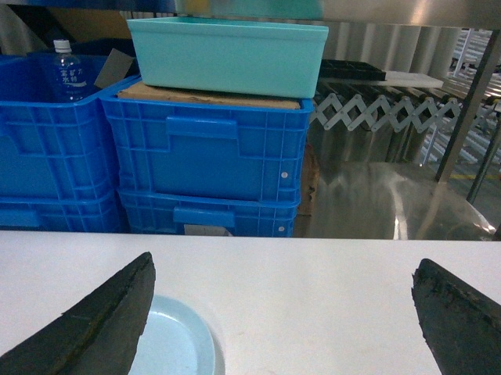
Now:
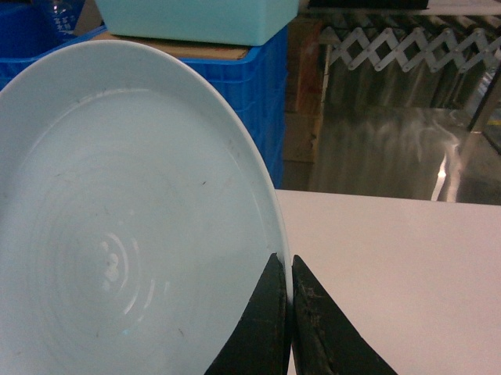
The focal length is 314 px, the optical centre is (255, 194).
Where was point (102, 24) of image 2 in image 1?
[127, 76]
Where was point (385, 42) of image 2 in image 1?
[355, 106]
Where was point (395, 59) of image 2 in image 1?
[364, 121]
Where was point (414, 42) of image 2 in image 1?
[380, 107]
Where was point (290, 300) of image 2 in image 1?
on the gripper
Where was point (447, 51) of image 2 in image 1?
[406, 115]
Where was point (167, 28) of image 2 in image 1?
[213, 80]
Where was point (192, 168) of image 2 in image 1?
out of view
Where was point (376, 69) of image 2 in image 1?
[349, 129]
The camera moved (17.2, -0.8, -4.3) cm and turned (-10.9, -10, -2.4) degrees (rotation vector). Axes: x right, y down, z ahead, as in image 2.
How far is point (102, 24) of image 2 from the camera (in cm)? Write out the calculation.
Match in image 1: (127, 76)
Lens distortion: small
Without the rotation = (127, 76) rotated by (10.9, 10, 2.4) degrees = (185, 6)
Shift in x = 185 − 102 = 83 px
Pixels from centre = 185 − 255 = -70 px
Depth = (focal length × move right − pixels from centre × move ahead) ÷ shift = (314 × 17.2 − (-70) × (-4.3)) ÷ 83 = (5400.8 − 301) ÷ 83 = 5099.8 ÷ 83 = 61.4 cm
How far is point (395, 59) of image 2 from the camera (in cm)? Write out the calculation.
Match in image 1: (364, 121)
Lens distortion: small
Without the rotation = (364, 121) rotated by (10.9, 10, 2.4) degrees = (445, 51)
Shift in x = 445 − 395 = 50 px
Pixels from centre = 445 − 255 = 190 px
Depth = (focal length × move right − pixels from centre × move ahead) ÷ shift = (314 × 17.2 − 190 × (-4.3)) ÷ 50 = (5400.8 − (-817)) ÷ 50 = 6217.8 ÷ 50 = 124.4 cm
